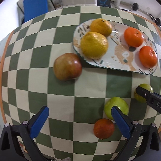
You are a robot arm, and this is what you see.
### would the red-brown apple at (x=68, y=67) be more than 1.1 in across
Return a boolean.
true

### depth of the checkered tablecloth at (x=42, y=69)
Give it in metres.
roughly 0.203 m

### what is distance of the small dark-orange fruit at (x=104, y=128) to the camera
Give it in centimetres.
roughly 13.9 cm

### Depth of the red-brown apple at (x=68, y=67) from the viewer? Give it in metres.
roughly 0.136 m

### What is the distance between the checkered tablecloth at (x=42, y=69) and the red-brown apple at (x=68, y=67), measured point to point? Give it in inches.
roughly 4.5 in

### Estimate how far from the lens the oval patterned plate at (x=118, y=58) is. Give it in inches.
roughly 6.8 in

